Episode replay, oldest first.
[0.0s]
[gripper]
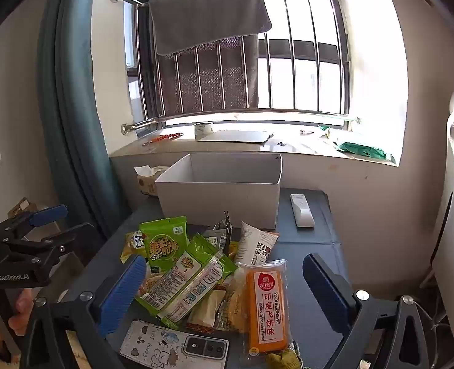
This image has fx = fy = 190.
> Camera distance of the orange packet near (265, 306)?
22.0 centimeters
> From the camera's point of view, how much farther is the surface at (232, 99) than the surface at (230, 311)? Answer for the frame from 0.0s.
73.0 centimeters
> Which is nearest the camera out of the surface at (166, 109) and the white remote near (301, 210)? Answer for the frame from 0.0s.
the white remote near (301, 210)
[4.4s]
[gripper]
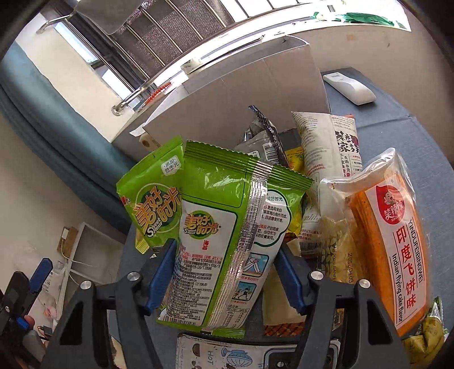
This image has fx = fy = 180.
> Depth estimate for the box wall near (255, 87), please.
19.1 centimeters
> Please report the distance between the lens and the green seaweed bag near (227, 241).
9.2 centimeters
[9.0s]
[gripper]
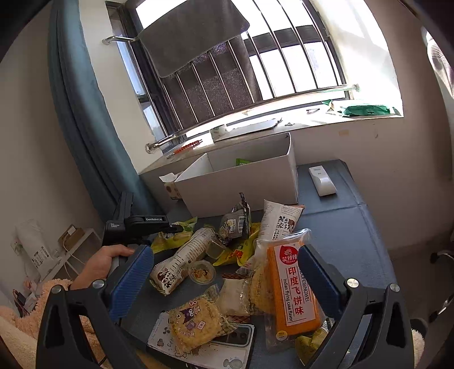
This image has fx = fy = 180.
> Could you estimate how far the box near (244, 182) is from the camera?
37.7 centimeters
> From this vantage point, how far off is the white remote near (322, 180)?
36.1 centimeters
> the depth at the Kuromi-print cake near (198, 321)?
18.7 centimeters
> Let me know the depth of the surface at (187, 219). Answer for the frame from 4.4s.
9.0 centimeters
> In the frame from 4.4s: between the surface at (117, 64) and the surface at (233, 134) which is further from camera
the surface at (117, 64)
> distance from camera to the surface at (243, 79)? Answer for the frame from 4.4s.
18.3 centimeters
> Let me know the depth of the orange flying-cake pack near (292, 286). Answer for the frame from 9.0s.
18.0 centimeters
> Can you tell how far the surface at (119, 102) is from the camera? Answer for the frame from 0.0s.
81.8 centimeters
